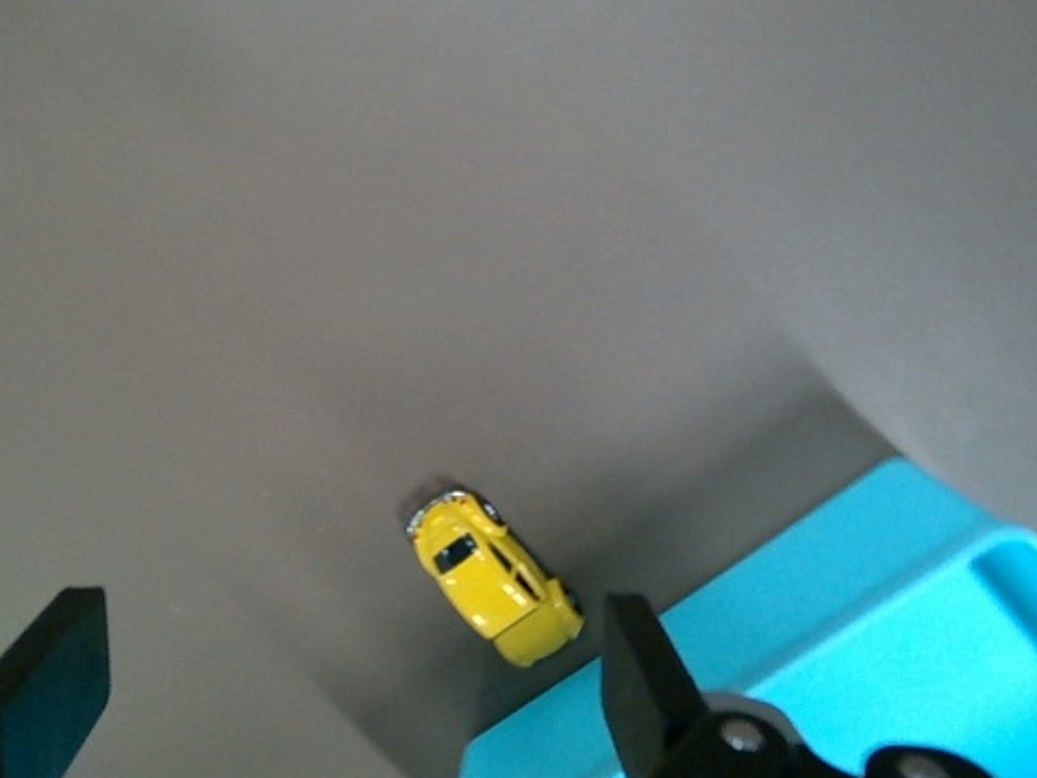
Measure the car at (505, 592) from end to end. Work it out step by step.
True size ≈ 10.8 cm
Edges: (424, 506), (560, 650)
Size in pixels = √((560 - 424)² + (650 - 506)²) = 198 px
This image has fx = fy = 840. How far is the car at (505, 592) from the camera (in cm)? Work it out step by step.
Depth = focal length × true size / size in pixels = 840 × 10.8 / 198 = 45.8 cm
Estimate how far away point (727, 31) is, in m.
0.393
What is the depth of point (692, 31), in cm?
39.5
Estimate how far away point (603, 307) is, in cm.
43.0
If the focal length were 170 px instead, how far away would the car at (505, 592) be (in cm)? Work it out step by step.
Depth = focal length × true size / size in pixels = 170 × 10.8 / 198 = 9.3 cm
